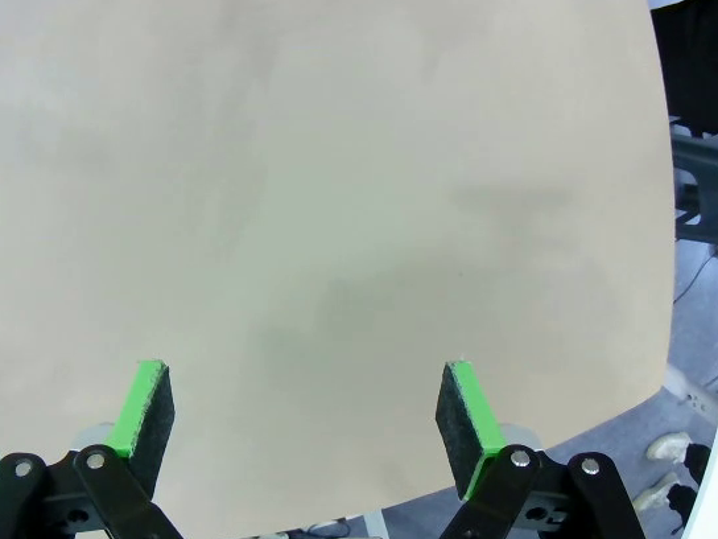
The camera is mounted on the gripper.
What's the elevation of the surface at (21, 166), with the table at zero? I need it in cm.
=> 0.0 cm
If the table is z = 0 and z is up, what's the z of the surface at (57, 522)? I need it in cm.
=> 21.6 cm
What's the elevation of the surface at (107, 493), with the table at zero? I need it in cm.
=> 22.0 cm
